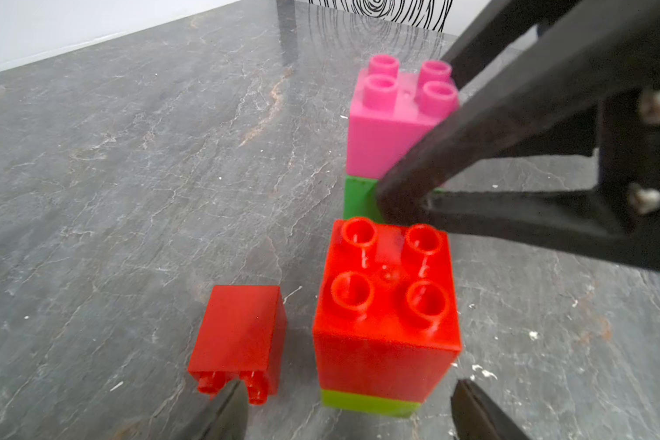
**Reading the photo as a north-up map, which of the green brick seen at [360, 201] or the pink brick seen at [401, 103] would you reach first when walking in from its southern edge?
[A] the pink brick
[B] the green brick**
B

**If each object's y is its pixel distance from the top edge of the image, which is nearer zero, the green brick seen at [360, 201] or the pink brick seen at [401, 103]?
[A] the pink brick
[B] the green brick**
A

